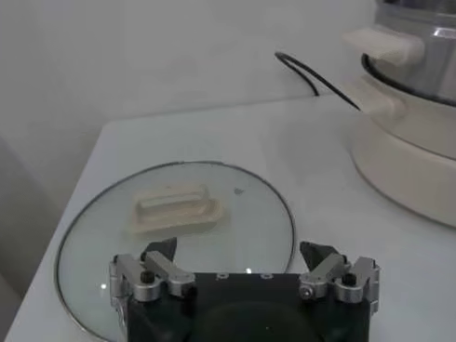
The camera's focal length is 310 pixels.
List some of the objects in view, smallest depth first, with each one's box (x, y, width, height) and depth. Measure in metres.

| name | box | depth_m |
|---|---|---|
| glass pot lid | [55, 162, 239, 179] | 0.383 |
| black power cord | [275, 52, 85, 59] | 0.607 |

